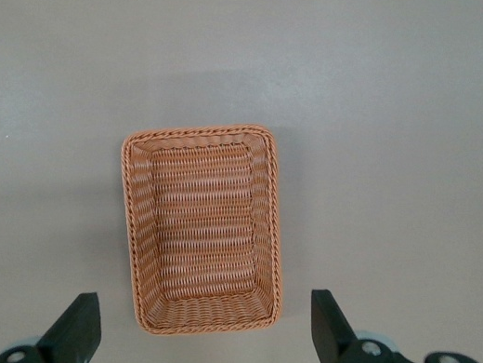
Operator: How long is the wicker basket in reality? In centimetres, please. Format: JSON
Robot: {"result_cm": 34.3}
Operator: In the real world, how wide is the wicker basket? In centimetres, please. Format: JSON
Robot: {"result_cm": 23.9}
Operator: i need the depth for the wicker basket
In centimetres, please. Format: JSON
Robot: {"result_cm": 62.6}
